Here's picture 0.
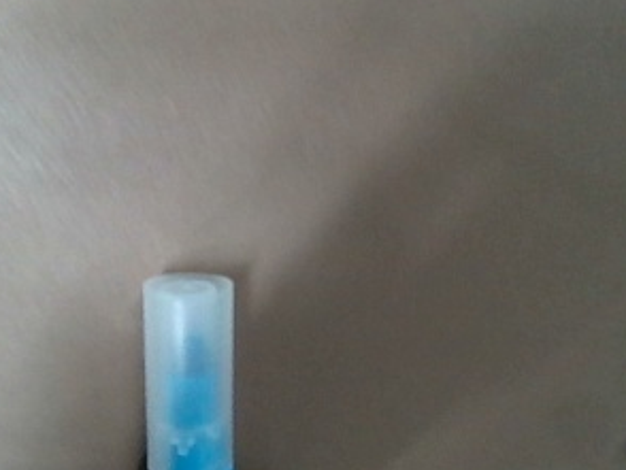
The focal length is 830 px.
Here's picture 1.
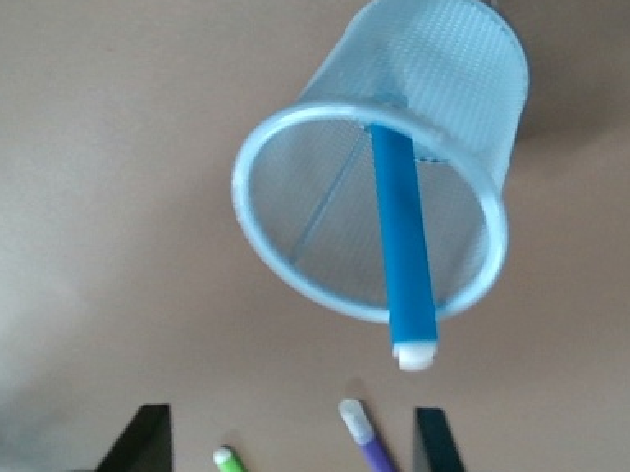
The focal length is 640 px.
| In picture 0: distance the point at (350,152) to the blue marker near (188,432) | 2.2 in |
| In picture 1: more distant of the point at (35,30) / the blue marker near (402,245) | the point at (35,30) |
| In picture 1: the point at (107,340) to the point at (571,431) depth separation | 5.5 in |
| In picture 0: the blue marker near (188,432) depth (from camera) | 5.6 in |
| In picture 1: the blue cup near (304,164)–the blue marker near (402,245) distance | 2.1 in |
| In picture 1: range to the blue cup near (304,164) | 9.6 in |
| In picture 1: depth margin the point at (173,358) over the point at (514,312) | 6.9 in |
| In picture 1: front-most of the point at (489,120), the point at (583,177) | the point at (489,120) |
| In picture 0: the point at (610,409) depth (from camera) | 6.4 in |
